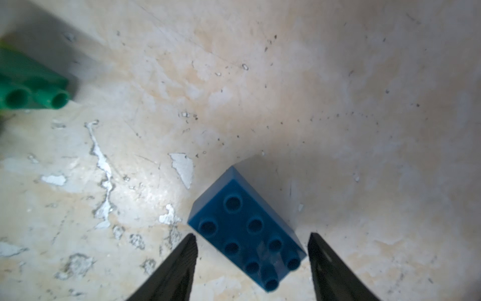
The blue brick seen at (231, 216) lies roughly 2 cm from the fingertips.
